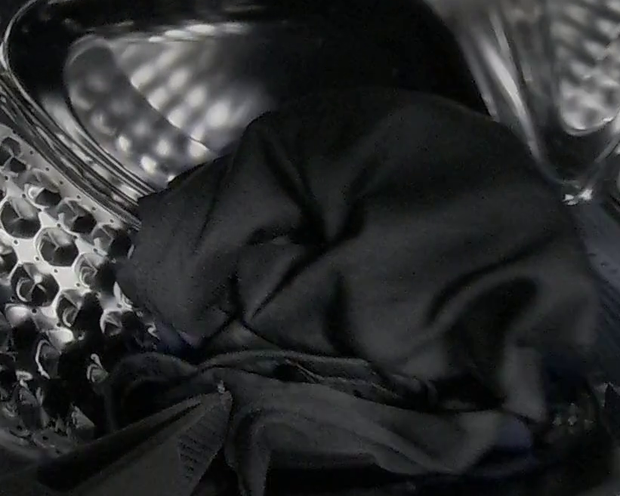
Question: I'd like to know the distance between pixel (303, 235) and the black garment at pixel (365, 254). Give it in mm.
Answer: Around 28mm

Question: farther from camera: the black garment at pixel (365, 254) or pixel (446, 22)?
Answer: Pixel (446, 22)

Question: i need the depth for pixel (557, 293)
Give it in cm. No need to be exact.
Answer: Around 10cm

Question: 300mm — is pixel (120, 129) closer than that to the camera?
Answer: Yes

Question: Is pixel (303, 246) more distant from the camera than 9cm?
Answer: Yes

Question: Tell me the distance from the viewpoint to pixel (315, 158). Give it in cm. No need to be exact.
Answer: Around 14cm

